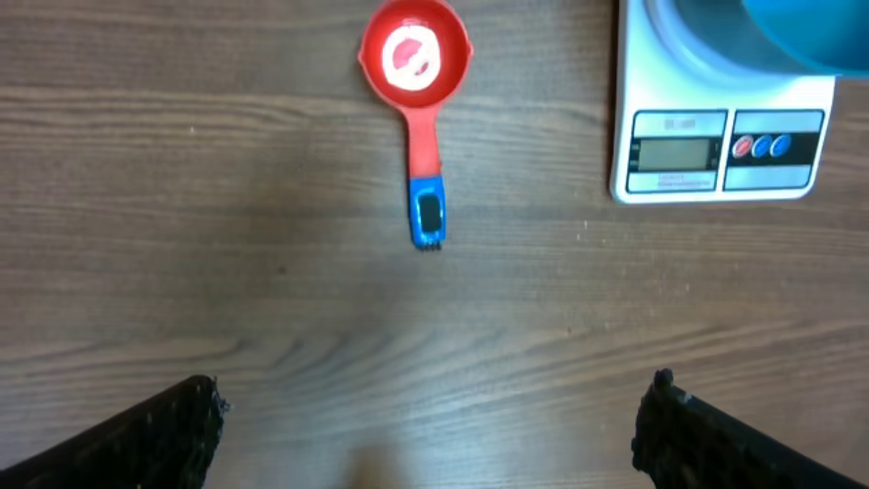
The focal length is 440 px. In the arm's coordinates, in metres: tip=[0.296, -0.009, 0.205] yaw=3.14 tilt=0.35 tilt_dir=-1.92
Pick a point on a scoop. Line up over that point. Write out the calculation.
Scoop: pixel (417, 49)
Spot straight below the gripper: (396, 254)
Error right in the picture: about 0.013 m
Error up in the picture: about 0.130 m
Picture right, in the arm's axes = (cos(yaw), sin(yaw)) = (cos(3.14), sin(3.14)) = (-1.000, 0.002)
Picture up, in the arm's axes = (-sin(yaw), cos(yaw)) = (-0.002, -1.000)
Move = error right * picture right + error up * picture up = 0.013 * (-1.000, 0.002) + 0.130 * (-0.002, -1.000) = (-0.013, -0.130) m
Goal = tip + move = (0.296, -0.009) + (-0.013, -0.130) = (0.283, -0.139) m
Distance to move = sqrt((-0.013)^2 + (-0.130)^2) = 0.131 m
Lined up to begin with (within 0.02 m)? 0.131 >= 0.02, so no
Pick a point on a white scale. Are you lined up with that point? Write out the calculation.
White scale: pixel (723, 122)
Spot straight below the gripper: (396, 254)
Error right in the picture: about 0.219 m
Error up in the picture: about 0.091 m
Picture right, in the arm's axes = (cos(yaw), sin(yaw)) = (cos(3.14), sin(3.14)) = (-1.000, 0.002)
Picture up, in the arm's axes = (-sin(yaw), cos(yaw)) = (-0.002, -1.000)
Move = error right * picture right + error up * picture up = 0.219 * (-1.000, 0.002) + 0.091 * (-0.002, -1.000) = (-0.219, -0.091) m
Goal = tip + move = (0.296, -0.009) + (-0.219, -0.091) = (0.077, -0.100) m
Distance to move = sqrt((-0.219)^2 + (-0.091)^2) = 0.237 m
Lined up (within 0.02 m)? 0.237 >= 0.02, so no
